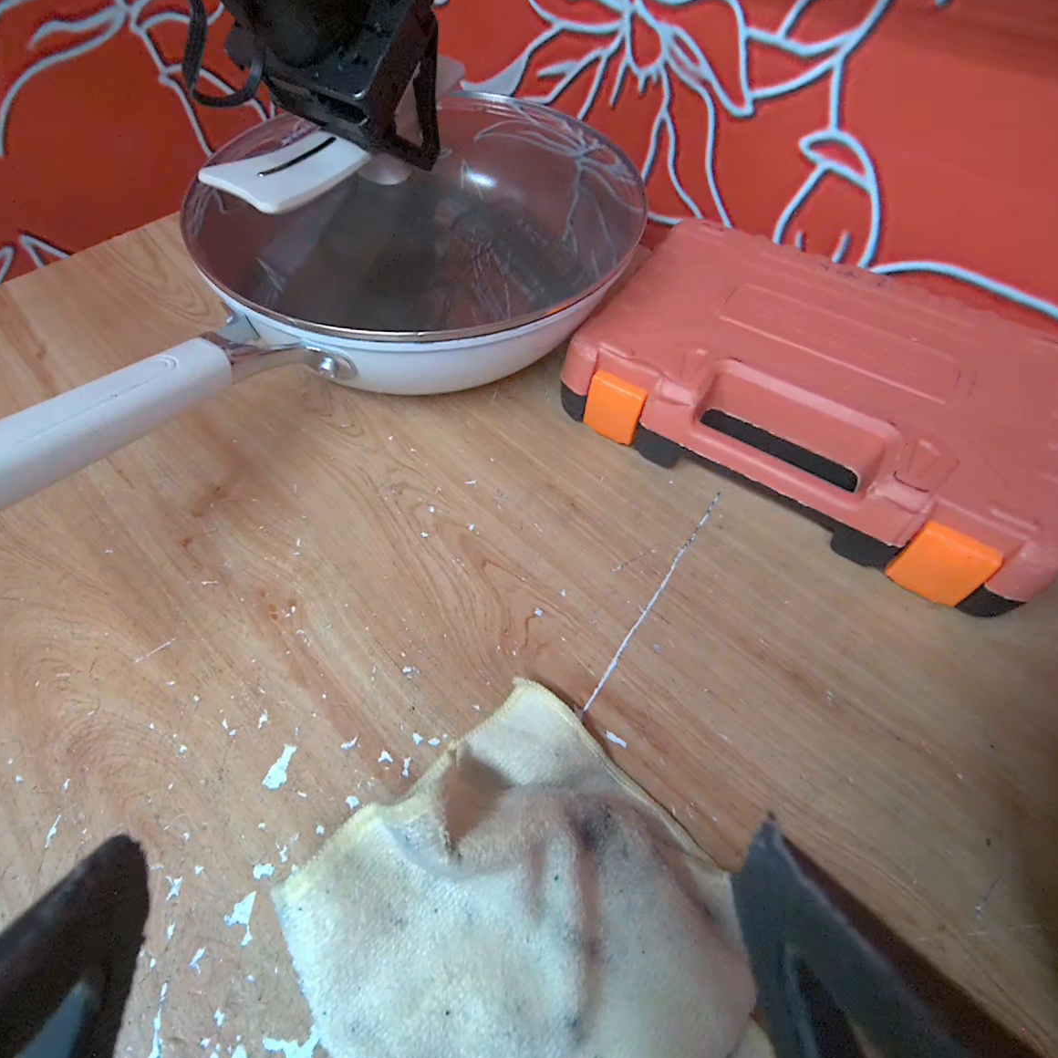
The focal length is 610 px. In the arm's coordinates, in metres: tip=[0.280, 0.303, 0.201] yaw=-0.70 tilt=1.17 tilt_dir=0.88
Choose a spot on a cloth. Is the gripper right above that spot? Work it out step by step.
Cloth: at (499, 939)
Spot straight below the gripper: (447, 988)
Gap right in the picture ≈ 0.019 m
Gap up in the picture ≈ 0.015 m
Picture right, in the arm's axes = (cos(yaw), sin(yaw)) = (cos(-0.70), sin(-0.70)) = (0.765, -0.644)
Picture up, in the arm's axes = (-sin(yaw), cos(yaw)) = (0.644, 0.765)
Move = gap right × picture right + gap up × picture up = 0.019 × (0.765, -0.644) + 0.015 × (0.644, 0.765) = (0.024, -0.001) m
New position = tip + move = (0.280, 0.303) + (0.024, -0.001) = (0.304, 0.302) m
Length of the move = √(0.024² + (-0.001)²) = 0.024 m
Lined up (within 0.02 m)? 0.024 ≥ 0.02, so no
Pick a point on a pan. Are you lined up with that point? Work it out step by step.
Pan: at (421, 363)
Spot straight below the gripper: (447, 988)
Gap right in the picture ≈ -0.018 m
Gap up in the picture ≈ 0.265 m
Picture right, in the arm's axes = (cos(yaw), sin(yaw)) = (cos(-0.70), sin(-0.70)) = (0.765, -0.644)
Picture up, in the arm's axes = (-sin(yaw), cos(yaw)) = (0.644, 0.765)
Move = gap right × picture right + gap up × picture up = -0.018 × (0.765, -0.644) + 0.265 × (0.644, 0.765) = (0.157, 0.214) m
New position = tip + move = (0.280, 0.303) + (0.157, 0.214) = (0.437, 0.517) m
Length of the move = √(0.157² + 0.214²) = 0.265 m
Lined up (within 0.02 m)? 0.265 ≥ 0.02, so no
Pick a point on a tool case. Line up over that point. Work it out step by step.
Tool case: at (820, 363)
Spot straight below the gripper: (447, 988)
Gap right in the picture ≈ 0.219 m
Gap up in the picture ≈ 0.282 m
Picture right, in the arm's axes = (cos(yaw), sin(yaw)) = (cos(-0.70), sin(-0.70)) = (0.765, -0.644)
Picture up, in the arm's axes = (-sin(yaw), cos(yaw)) = (0.644, 0.765)
Move = gap right × picture right + gap up × picture up = 0.219 × (0.765, -0.644) + 0.282 × (0.644, 0.765) = (0.349, 0.075) m
New position = tip + move = (0.280, 0.303) + (0.349, 0.075) = (0.629, 0.378) m
Length of the move = √(0.349² + 0.075²) = 0.357 m
Already lined up (within 0.02 m)? 0.357 ≥ 0.02, so no
